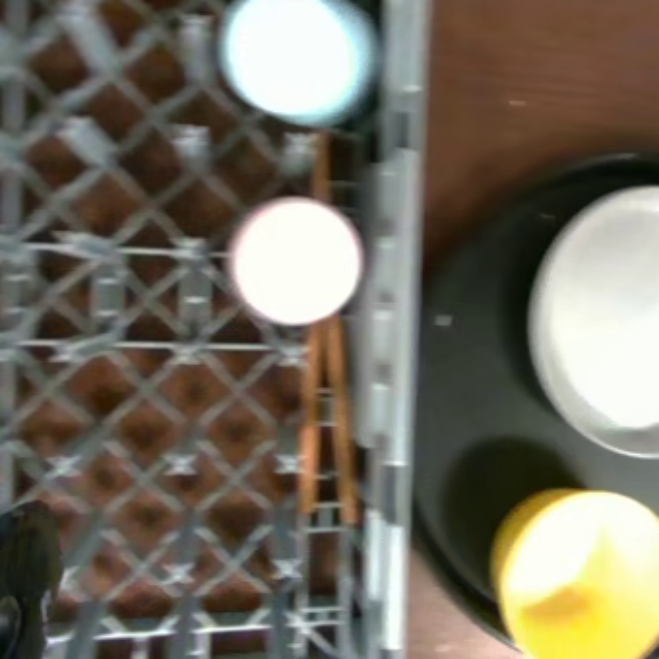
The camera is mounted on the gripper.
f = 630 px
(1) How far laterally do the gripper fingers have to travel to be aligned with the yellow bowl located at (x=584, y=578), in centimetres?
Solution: Right 14.5cm
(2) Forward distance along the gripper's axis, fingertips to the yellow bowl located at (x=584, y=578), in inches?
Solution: 9.2in
